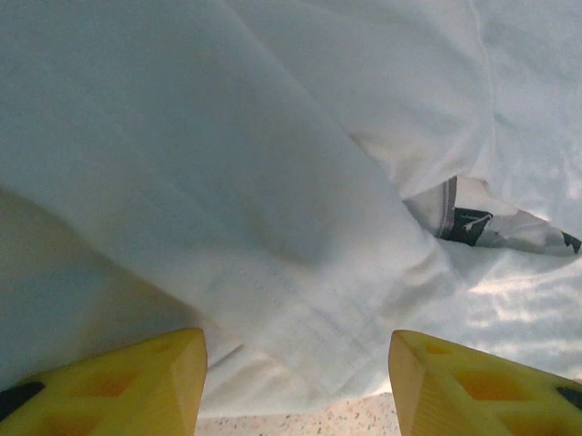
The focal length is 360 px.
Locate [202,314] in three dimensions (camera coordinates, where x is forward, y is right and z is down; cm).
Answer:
(9.9, -2.5, 2.7)

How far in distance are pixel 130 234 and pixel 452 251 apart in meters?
0.149

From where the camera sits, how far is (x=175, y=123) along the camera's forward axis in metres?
0.082

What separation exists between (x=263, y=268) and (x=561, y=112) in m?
0.191

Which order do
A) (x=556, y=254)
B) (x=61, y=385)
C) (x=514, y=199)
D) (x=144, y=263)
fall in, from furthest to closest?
(x=556, y=254)
(x=514, y=199)
(x=144, y=263)
(x=61, y=385)

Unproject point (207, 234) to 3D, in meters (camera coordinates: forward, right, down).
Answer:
(0.092, -0.022, 0.004)

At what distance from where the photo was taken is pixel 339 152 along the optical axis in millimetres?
106

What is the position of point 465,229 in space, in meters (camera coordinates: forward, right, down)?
(0.181, 0.089, 0.006)

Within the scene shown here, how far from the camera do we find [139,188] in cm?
8.1

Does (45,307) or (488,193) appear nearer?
(45,307)

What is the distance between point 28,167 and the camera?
7.1 cm

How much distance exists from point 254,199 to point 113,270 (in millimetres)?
39

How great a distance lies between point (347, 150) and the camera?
4.25 inches

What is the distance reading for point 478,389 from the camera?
0.234 ft

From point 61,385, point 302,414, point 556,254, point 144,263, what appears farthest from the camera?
point 556,254

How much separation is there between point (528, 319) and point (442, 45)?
8.47 inches

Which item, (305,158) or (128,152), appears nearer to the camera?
(128,152)

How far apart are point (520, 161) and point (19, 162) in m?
0.211

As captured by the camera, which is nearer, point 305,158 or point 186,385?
point 186,385

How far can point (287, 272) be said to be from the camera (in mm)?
108

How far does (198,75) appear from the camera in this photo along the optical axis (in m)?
0.082

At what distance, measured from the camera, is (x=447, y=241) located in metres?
0.175

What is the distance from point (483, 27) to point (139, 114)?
0.140 meters
